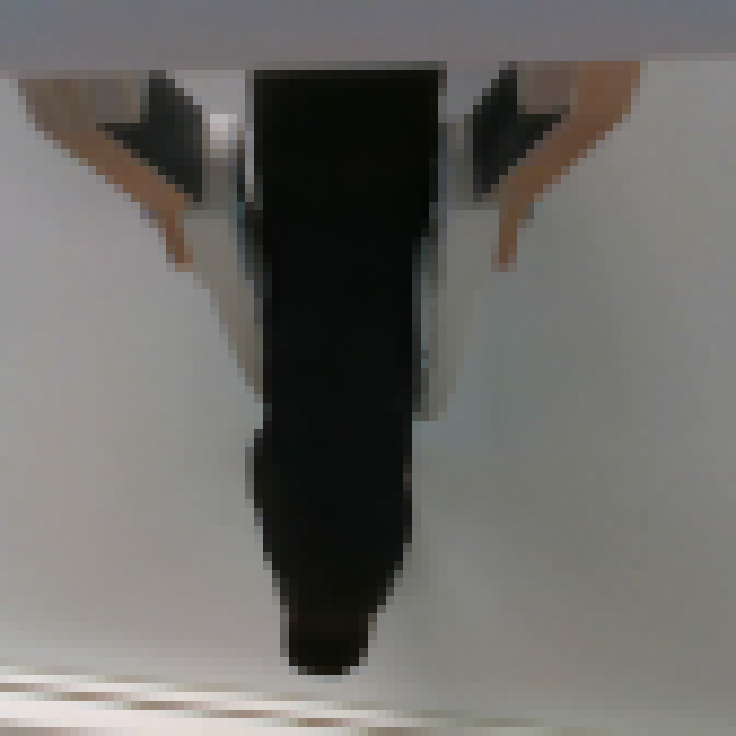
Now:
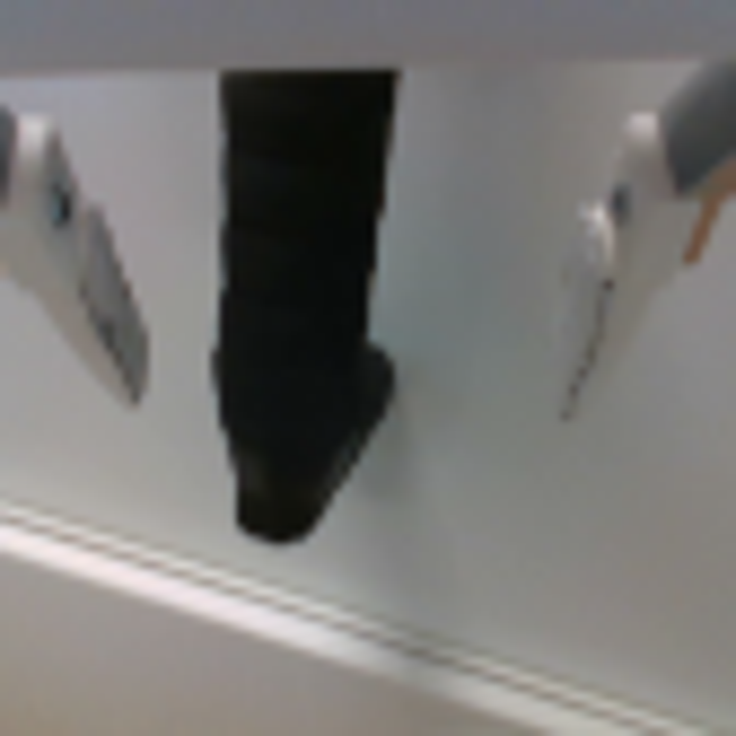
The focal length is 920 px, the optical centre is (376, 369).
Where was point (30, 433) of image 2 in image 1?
out of view
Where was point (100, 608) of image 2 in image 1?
out of view
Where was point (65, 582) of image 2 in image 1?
out of view
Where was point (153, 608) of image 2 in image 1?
out of view
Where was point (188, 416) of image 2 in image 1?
out of view
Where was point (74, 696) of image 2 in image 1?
out of view
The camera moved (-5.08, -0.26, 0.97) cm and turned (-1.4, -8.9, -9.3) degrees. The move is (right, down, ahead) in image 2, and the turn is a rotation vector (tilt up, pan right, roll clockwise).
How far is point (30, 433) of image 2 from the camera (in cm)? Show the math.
Same point in image 1: out of view, so can't triangulate
Estimated depth ~ 34.1 cm
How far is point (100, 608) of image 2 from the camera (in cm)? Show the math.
Same point in image 1: out of view, so can't triangulate
Estimated depth ~ 35.2 cm
